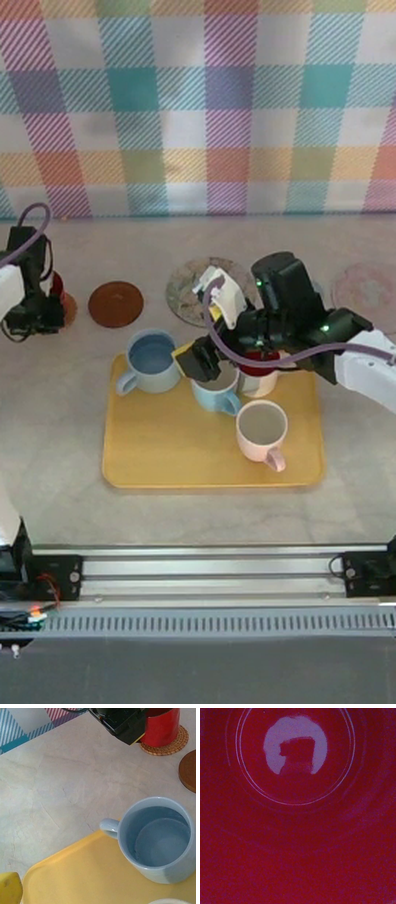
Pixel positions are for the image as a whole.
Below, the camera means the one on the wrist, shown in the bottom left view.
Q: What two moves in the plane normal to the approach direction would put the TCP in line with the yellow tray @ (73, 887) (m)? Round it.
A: 0.07 to the left, 0.18 down
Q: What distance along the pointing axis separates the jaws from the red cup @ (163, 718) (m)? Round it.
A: 0.31
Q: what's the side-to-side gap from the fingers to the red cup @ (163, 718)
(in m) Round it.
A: 0.08 to the right
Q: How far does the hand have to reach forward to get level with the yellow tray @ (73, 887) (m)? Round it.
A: 0.16
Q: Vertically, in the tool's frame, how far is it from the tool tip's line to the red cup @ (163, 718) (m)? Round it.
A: 0.06 up
